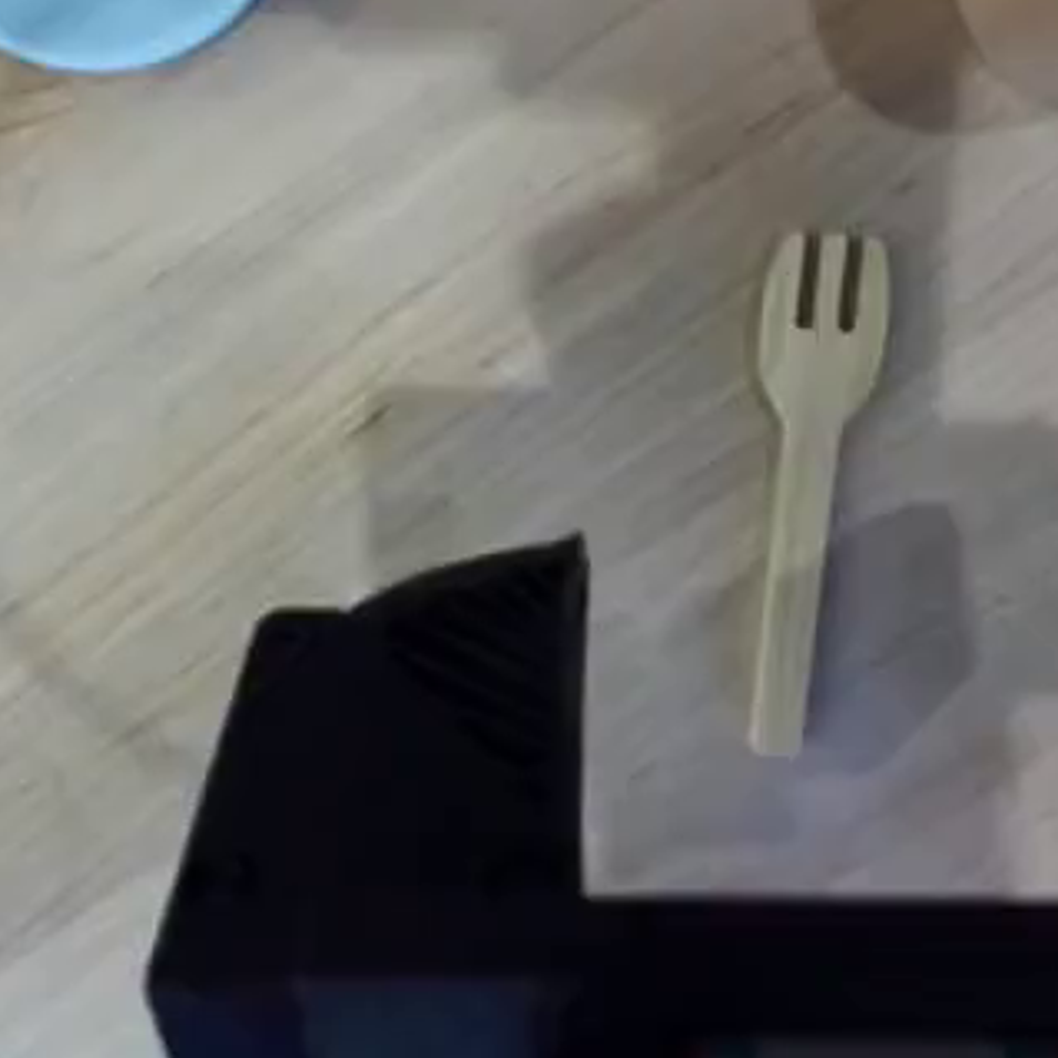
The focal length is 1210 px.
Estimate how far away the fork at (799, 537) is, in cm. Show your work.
Actual size ~ 11.5 cm
Edges: (775, 756), (833, 235)
Size in pixels = sqrt((833 - 775)**2 + (756 - 235)**2) = 524 px
Distance from the camera = focal length * actual size / size in pixels = 1210 * 11.5 / 524 = 26.6 cm
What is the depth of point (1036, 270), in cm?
25.0
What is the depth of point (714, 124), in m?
0.241
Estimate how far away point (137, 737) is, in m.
0.269
